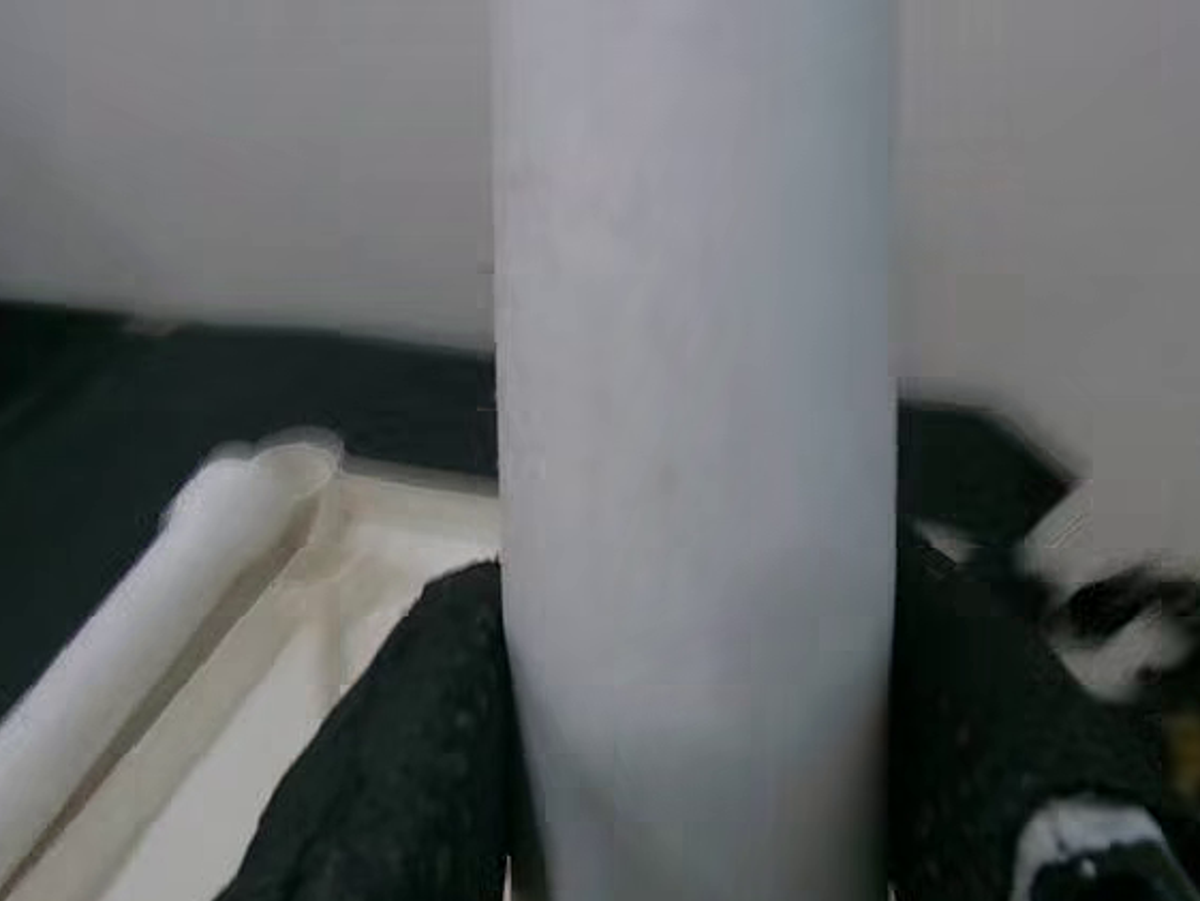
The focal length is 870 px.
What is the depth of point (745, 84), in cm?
6.4
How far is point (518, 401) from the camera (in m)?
0.073
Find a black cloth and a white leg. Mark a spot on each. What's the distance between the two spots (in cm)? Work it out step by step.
Black cloth: pixel (373, 865), depth ≈ 5.7 cm
White leg: pixel (691, 165), depth ≈ 6.4 cm
Difference across the image ≈ 5.3 cm
Depth difference = 6.4 - 5.7 = 0.7 cm
Distance = √(difference across the image² + depth difference²) = √(5.3² + 0.7²) = 5.3 cm
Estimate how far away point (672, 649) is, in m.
0.067
